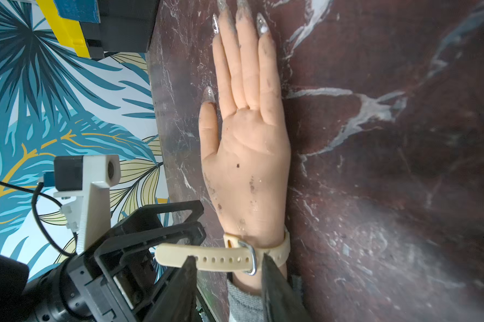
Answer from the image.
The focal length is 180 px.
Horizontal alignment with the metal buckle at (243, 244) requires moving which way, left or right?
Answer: Hmm, right.
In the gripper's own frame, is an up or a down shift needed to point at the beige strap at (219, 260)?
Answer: Shift down.
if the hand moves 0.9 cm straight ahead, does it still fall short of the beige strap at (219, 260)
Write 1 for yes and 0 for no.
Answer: 1
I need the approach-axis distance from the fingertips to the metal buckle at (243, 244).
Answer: Something like 0.030 m.
